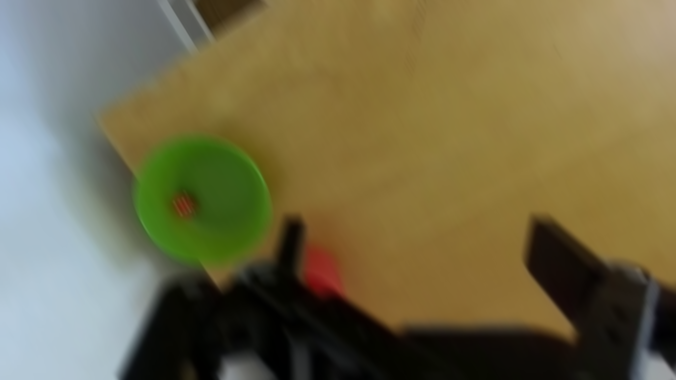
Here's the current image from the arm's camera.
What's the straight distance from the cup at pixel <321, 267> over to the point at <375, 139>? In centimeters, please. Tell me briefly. Estimated: 13.1 cm.
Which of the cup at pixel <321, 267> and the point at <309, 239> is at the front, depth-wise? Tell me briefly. The closer one is the cup at pixel <321, 267>.
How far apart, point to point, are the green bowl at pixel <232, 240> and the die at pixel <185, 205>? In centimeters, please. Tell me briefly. Around 5.7 cm, point to point.
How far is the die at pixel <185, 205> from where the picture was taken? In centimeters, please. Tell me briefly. Roughly 40.2 cm from the viewpoint.
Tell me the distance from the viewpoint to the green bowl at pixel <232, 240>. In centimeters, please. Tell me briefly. Maybe 40.3 cm.
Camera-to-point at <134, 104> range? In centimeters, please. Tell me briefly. About 38.4 cm.
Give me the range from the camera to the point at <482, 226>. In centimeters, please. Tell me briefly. About 42.0 cm.
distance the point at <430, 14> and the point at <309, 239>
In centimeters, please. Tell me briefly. My estimate is 24.1 cm.
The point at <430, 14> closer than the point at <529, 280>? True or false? true
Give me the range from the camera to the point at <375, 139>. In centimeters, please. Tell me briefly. Its depth is about 39.5 cm.
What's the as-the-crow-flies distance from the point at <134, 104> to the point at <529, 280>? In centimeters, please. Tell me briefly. 43.3 cm or so.
